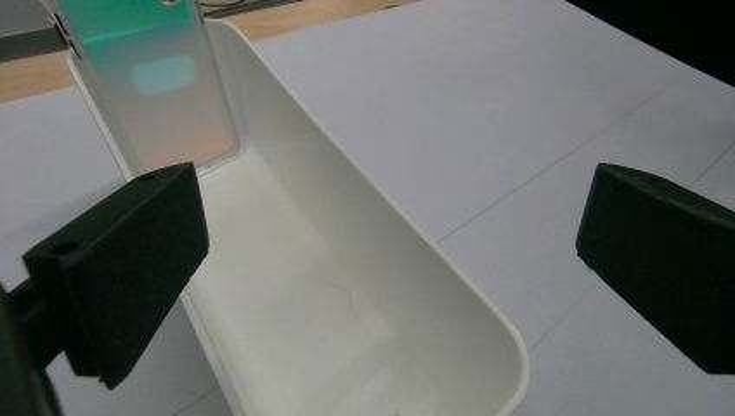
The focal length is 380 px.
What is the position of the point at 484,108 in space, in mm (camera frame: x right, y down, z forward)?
(121, -104, 389)

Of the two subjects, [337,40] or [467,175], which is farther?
[337,40]

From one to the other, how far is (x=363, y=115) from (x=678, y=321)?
0.316m

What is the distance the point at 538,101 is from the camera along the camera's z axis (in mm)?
409

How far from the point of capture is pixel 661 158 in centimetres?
37.7

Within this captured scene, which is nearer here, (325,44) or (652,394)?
(652,394)

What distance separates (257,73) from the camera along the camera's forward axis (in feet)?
0.783

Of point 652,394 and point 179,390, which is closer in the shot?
point 179,390

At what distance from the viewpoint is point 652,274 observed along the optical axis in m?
0.069

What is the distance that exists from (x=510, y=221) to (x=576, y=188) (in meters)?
0.084

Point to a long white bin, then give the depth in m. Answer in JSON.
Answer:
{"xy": [347, 286], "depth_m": 0.244}

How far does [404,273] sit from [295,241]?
0.325 feet

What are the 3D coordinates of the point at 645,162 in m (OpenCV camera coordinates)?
(0.276, -0.046, 0.370)

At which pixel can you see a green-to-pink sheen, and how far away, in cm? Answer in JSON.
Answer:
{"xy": [156, 87], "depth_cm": 25.3}

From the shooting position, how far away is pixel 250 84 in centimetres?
25.7

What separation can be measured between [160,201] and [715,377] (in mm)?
334

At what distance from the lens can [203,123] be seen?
0.285 meters

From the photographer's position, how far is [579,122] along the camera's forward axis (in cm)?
39.6

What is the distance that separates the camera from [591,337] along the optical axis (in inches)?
9.74
